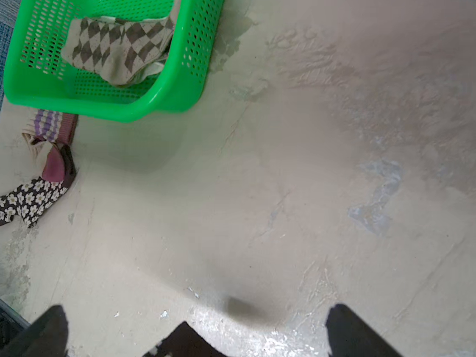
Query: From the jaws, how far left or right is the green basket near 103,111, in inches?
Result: left by 4.0 inches
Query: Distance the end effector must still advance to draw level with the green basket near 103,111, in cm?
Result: 23.2 centimeters
